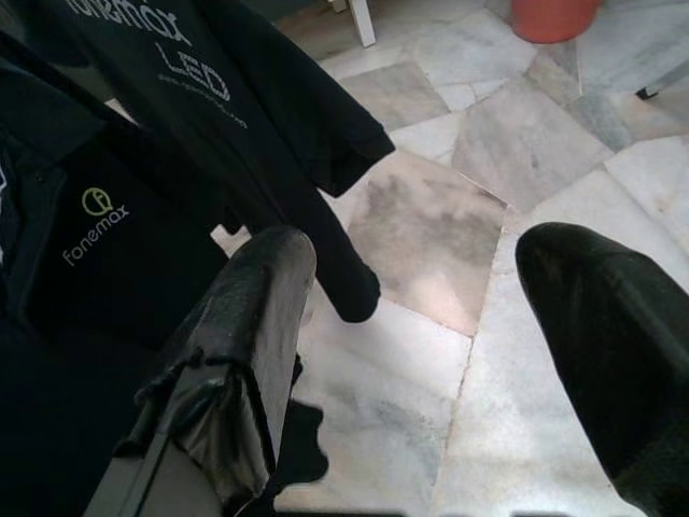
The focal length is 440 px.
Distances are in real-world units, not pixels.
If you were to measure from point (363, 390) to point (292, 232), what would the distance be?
71.7 cm

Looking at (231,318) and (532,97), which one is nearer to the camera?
(231,318)

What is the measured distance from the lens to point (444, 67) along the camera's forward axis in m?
1.125

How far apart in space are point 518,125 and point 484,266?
0.362 meters

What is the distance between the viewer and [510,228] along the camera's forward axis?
33.30 inches

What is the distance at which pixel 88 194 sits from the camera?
1.137 feet

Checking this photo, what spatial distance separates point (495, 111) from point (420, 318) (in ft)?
1.749

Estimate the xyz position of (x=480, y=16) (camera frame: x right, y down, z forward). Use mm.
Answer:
(368, -651, 1187)

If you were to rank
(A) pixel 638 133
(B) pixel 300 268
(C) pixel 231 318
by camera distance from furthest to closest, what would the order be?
1. (A) pixel 638 133
2. (B) pixel 300 268
3. (C) pixel 231 318

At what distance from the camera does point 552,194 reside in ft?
2.823

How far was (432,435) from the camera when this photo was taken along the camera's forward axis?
704 millimetres

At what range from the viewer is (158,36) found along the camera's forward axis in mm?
331

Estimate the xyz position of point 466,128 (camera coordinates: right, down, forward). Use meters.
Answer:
(0.276, -0.288, 0.998)

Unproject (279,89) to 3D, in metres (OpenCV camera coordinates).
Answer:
(-0.053, -0.129, 0.341)

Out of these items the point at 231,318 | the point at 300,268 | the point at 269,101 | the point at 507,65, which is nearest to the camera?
the point at 231,318

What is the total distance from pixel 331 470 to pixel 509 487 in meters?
0.278

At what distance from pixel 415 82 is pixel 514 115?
0.916 feet

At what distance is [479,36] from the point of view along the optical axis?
45.21 inches

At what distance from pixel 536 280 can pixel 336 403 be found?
72.4 cm

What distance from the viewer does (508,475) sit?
0.653 m

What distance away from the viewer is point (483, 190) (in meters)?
0.903

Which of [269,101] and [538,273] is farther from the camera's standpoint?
[269,101]
